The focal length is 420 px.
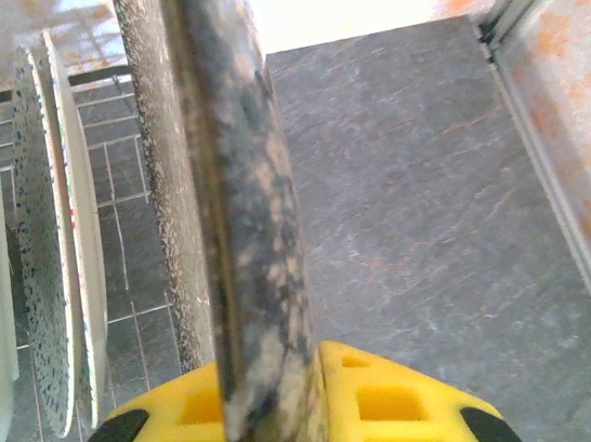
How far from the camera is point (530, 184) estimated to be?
44.8cm

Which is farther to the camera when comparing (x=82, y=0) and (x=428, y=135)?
(x=428, y=135)

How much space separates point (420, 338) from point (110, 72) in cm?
36.4

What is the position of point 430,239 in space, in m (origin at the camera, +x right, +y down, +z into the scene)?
(0.137, 0.018, 0.430)

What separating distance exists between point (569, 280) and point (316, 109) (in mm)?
316

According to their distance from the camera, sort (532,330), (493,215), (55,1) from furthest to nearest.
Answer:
(493,215) → (532,330) → (55,1)

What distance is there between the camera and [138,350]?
1.294 feet

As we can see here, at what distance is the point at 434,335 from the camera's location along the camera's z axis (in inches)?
16.02

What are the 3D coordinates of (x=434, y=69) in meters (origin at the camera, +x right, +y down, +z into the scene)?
(0.161, -0.175, 0.478)

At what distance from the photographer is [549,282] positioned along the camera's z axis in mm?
423

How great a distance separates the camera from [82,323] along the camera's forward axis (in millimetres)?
197

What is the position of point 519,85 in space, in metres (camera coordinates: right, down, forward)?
(0.286, -0.173, 0.526)

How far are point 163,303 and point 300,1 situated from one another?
325 mm

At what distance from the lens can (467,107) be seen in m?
0.468

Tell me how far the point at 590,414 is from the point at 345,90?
40.0 cm

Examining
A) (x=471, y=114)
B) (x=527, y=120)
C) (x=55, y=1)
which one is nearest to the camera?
(x=55, y=1)

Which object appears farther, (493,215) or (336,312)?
(493,215)

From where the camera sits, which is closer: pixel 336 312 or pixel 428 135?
pixel 336 312

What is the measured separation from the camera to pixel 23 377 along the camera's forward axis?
38.4 cm

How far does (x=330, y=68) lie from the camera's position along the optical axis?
0.473 metres

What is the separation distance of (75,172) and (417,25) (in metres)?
0.444

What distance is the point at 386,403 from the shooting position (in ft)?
0.238

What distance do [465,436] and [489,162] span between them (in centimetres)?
44.7
